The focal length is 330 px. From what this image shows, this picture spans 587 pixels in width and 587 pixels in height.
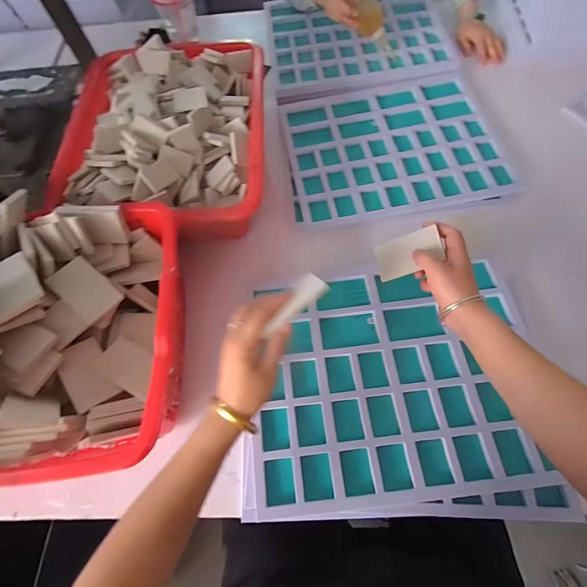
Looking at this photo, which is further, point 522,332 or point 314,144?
point 314,144

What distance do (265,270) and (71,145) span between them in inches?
16.28

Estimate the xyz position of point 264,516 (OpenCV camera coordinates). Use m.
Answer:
(-0.037, 0.286, 0.422)

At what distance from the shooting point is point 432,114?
0.713 metres

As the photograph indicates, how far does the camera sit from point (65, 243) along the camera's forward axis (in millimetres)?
458

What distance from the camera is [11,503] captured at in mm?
472

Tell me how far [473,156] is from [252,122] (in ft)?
1.434

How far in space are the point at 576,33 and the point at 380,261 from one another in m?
0.939

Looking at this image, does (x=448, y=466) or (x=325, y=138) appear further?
(x=325, y=138)

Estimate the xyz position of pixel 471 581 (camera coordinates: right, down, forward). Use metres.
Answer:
(0.202, 0.328, 0.374)

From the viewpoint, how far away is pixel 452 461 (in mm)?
436

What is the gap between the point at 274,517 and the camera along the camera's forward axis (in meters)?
0.421

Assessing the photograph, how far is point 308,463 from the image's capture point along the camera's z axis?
44.6 cm

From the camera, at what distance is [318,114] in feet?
2.411

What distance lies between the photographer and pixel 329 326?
0.528m

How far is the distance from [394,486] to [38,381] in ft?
1.517

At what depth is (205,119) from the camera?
57.9 centimetres

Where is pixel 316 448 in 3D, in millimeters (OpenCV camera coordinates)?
(32, 212, 451)

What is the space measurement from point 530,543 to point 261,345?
1.187 meters

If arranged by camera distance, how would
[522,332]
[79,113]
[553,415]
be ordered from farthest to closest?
[79,113] > [522,332] > [553,415]

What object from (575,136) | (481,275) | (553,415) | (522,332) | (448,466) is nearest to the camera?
(553,415)

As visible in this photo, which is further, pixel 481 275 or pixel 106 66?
pixel 106 66

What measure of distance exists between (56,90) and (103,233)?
52.8 centimetres
